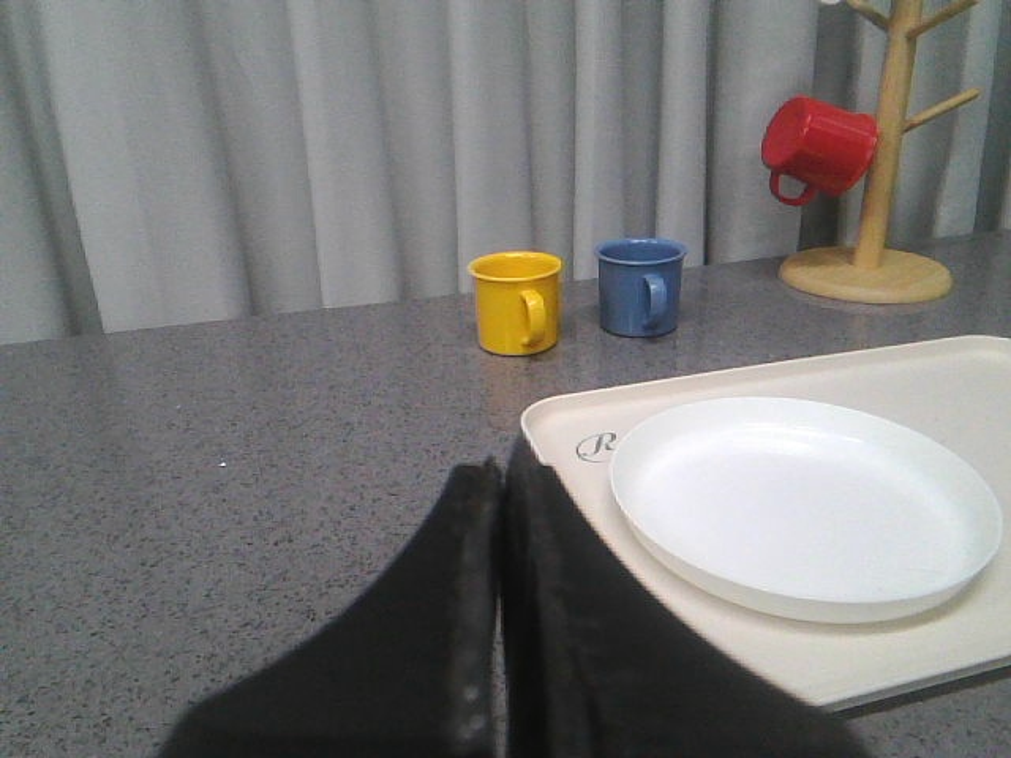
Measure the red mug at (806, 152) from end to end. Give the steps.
Real span ≈ 9.8 cm
Edges: (763, 140), (864, 170)
Span in the image = √((864 - 763)² + (170 - 140)²) = 105 px
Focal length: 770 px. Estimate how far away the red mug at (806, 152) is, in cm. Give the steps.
Distance = focal length · real span / span in the image = 770 · 9.8 / 105 = 71.9 cm
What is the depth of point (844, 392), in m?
0.55
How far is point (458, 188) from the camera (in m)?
0.77
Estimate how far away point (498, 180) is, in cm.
77.9
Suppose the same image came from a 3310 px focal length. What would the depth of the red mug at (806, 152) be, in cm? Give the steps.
Distance = focal length · real span / span in the image = 3310 · 9.8 / 105 = 308.9 cm
